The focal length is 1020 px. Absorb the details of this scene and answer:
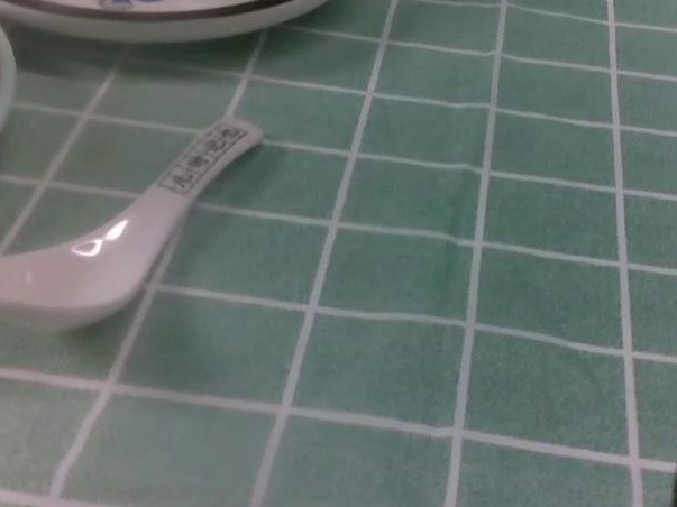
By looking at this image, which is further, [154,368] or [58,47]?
[58,47]

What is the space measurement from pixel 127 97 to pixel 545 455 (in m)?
0.209

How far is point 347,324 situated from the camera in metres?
0.304

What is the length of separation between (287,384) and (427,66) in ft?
0.569

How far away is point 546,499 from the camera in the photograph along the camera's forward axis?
25.9cm

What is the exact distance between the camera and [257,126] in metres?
0.376

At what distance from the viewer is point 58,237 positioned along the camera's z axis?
328 mm

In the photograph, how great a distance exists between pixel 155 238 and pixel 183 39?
0.128m

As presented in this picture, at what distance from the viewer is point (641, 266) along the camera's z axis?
1.070ft

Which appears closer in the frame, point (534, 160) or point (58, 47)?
point (534, 160)

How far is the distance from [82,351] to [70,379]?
0.035ft

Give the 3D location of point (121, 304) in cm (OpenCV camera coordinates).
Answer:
(-6.0, 1.4, 29.2)

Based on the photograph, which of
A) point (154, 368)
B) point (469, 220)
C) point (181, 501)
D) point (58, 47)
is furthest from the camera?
point (58, 47)

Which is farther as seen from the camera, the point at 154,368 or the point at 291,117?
the point at 291,117

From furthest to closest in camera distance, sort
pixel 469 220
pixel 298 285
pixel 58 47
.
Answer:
pixel 58 47
pixel 469 220
pixel 298 285

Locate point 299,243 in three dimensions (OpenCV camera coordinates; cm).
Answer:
(-1.2, -0.3, 33.0)

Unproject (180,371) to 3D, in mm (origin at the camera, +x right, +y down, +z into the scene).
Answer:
(-44, 33, 289)

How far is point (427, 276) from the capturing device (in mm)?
320

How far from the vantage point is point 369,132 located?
376 mm

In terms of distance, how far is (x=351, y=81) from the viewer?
0.401m

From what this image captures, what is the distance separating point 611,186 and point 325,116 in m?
0.109

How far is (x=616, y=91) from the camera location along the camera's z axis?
40.2cm

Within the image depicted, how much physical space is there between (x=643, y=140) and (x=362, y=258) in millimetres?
128
